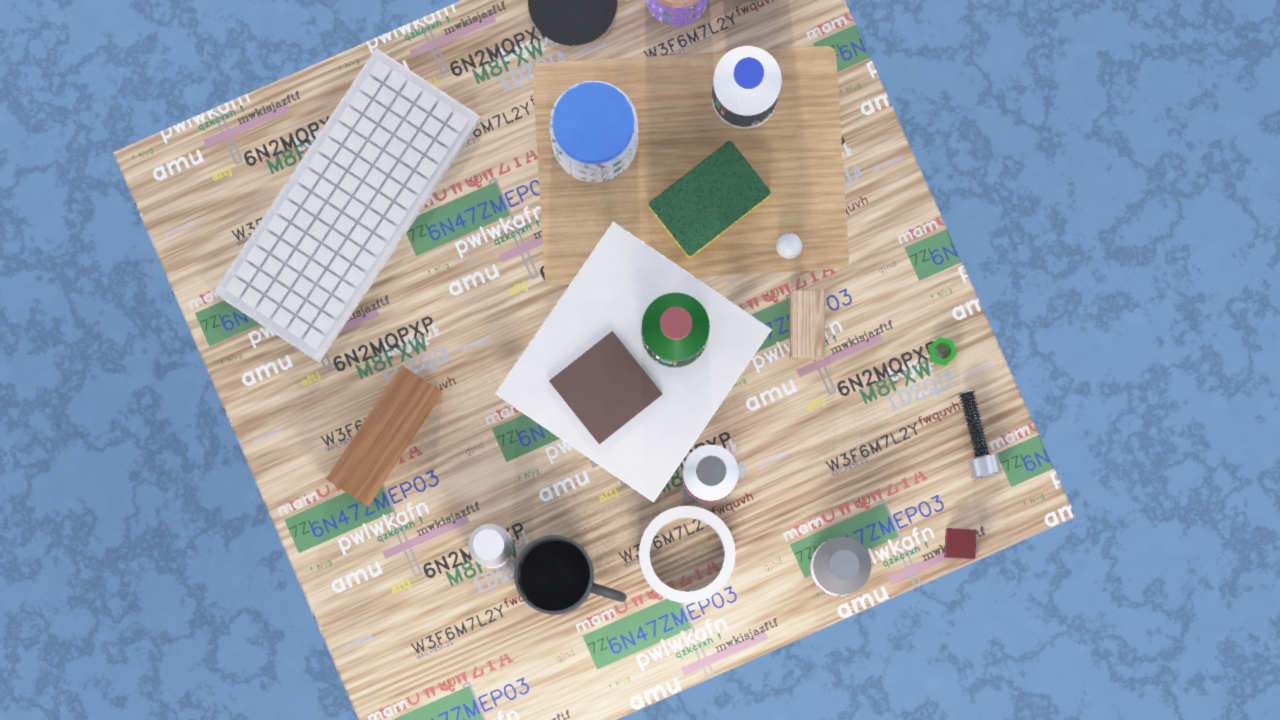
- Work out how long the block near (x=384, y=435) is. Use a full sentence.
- End to end, the block near (x=384, y=435) spans about 0.14 m.
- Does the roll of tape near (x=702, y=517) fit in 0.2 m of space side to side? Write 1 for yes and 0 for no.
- 1
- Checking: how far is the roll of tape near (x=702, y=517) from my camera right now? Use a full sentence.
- The photo places the roll of tape near (x=702, y=517) at a depth of 3.95 m.
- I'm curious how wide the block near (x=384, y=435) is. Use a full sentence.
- The width of the block near (x=384, y=435) is 0.05 m.
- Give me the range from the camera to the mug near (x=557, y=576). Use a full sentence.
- From the lens, the mug near (x=557, y=576) is about 3.99 m away.
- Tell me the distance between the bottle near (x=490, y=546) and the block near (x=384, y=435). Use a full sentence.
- The block near (x=384, y=435) lies at a distance from the bottle near (x=490, y=546) of about 0.17 m.
